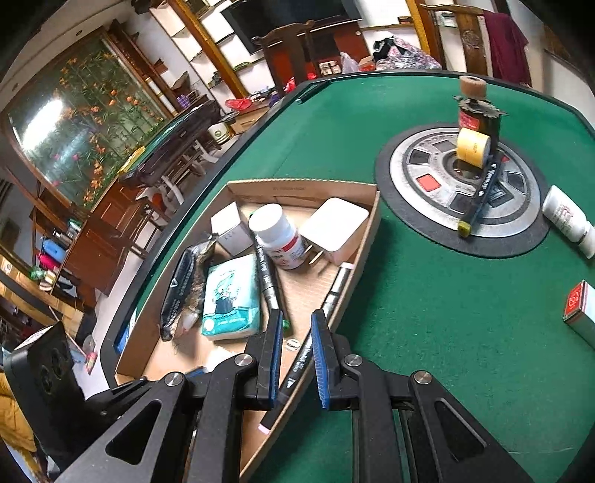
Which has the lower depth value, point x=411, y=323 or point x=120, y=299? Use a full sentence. Of point x=411, y=323 and point x=120, y=299, nearest the camera position is point x=411, y=323.
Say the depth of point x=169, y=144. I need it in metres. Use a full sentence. The camera sees point x=169, y=144 at a depth of 1.31 meters.
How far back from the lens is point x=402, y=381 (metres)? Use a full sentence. The image puts point x=402, y=381 at a depth of 0.06 meters.
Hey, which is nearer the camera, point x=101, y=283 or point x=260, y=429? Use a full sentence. When point x=101, y=283 and point x=260, y=429 are compared by distance to the camera, the closer is point x=260, y=429.
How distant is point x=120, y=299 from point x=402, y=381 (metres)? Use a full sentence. The Euclidean distance from point x=402, y=381 to point x=120, y=299 measures 2.62 meters.
